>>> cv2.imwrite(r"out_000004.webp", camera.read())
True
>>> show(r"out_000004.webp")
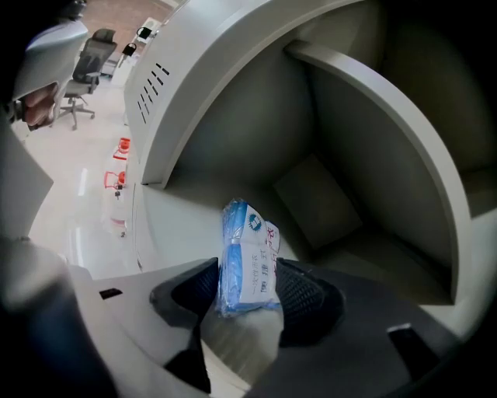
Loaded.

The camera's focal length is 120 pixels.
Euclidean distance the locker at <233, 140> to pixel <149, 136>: 10 cm
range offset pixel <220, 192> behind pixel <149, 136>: 11 cm
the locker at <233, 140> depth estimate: 15 cm
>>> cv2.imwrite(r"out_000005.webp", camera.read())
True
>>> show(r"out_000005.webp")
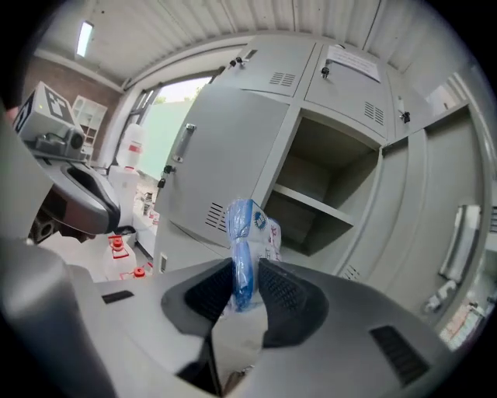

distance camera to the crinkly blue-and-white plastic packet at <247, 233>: 12 cm
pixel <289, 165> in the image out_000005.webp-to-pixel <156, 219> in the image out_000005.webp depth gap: 41 cm
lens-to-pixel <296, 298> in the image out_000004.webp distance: 6 cm
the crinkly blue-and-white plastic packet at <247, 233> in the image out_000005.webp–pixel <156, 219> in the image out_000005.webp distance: 135 cm
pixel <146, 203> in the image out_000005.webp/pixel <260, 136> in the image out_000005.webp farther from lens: Pixel <146, 203> in the image out_000005.webp
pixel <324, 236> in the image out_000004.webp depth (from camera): 35 cm
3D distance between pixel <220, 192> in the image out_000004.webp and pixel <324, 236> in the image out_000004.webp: 37 cm
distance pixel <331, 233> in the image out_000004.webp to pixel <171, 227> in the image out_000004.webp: 43 cm
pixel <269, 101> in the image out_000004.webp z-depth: 12 cm
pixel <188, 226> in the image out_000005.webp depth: 29 cm
